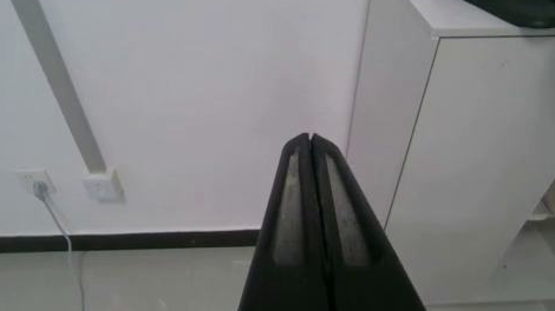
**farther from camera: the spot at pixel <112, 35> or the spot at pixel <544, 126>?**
spot at pixel <112, 35>

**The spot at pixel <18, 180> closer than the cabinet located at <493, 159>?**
Nope

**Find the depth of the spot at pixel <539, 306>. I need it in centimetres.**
87.1

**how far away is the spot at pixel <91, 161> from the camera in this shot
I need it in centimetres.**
76.9

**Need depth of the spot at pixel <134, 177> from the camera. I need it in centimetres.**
82.1

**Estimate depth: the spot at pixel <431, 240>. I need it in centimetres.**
59.8

